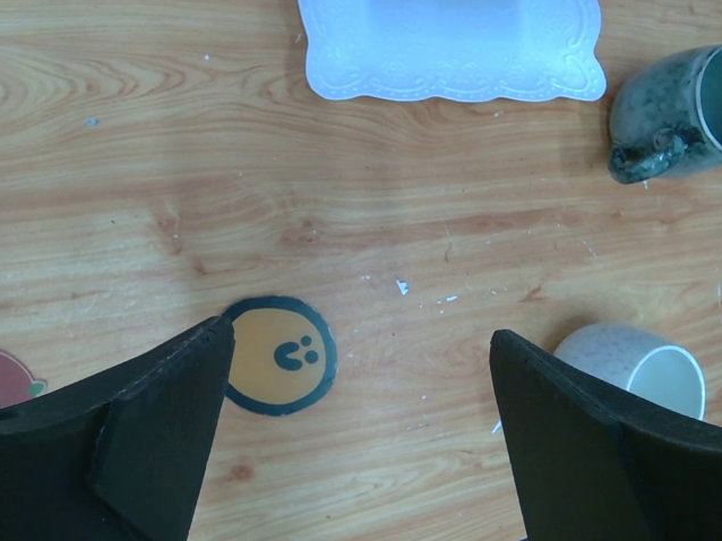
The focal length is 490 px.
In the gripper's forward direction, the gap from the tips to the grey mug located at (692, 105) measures 23.2 cm.
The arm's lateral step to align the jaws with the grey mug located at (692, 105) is 22.8 cm right.
